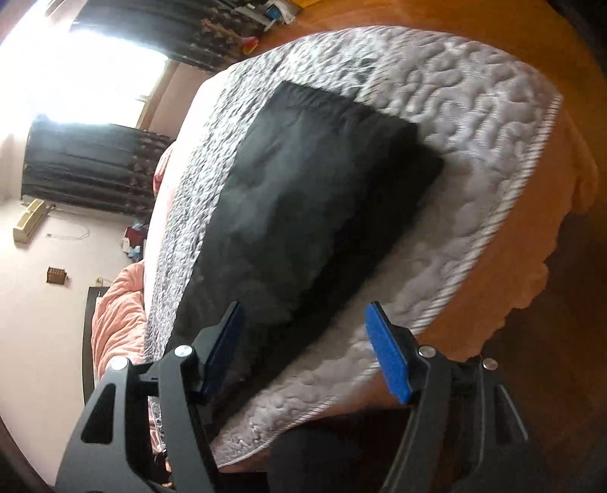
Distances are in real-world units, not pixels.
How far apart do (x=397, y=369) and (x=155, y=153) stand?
3443mm

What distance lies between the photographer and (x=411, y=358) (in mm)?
73

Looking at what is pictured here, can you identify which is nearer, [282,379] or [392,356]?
[392,356]

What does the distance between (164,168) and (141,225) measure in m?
1.10

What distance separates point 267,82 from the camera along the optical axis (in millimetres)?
353

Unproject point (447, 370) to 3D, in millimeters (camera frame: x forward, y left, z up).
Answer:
(63, -51, -43)

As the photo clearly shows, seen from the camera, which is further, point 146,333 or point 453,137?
point 146,333

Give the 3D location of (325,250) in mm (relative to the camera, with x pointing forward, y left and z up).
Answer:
(175, -15, -1)

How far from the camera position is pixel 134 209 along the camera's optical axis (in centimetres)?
272.6

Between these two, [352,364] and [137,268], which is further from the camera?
[137,268]

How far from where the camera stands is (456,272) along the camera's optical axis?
0.15 meters

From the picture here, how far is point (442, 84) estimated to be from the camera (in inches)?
5.68

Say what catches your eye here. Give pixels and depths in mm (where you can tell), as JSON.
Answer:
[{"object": "orange sheet", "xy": [549, 182]}, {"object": "mattress", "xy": [474, 125], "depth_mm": 131}, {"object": "pink blanket", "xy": [117, 315], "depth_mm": 1109}]

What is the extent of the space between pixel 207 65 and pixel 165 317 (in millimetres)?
3106

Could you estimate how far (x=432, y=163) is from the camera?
15.8 centimetres

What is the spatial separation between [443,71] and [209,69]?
3.30m

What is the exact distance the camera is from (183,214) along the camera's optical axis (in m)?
0.54

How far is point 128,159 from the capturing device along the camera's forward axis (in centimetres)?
231.9
